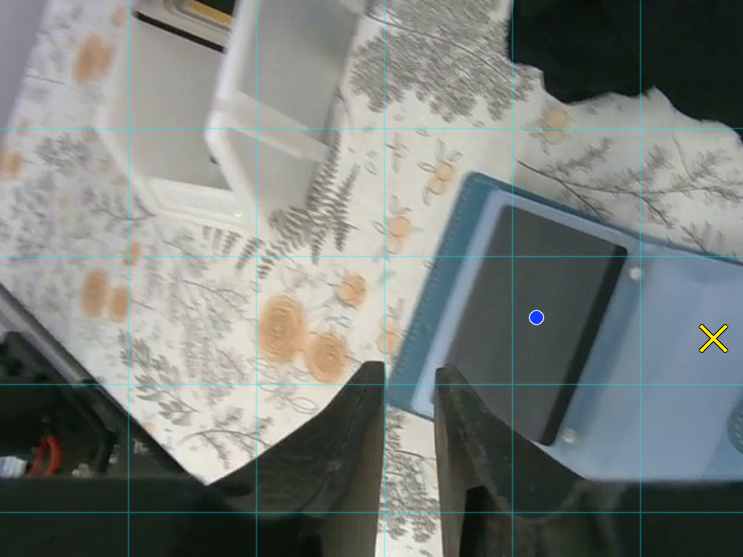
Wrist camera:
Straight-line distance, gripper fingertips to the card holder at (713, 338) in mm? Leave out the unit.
120

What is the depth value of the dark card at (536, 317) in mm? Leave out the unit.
243

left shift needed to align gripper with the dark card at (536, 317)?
Nope

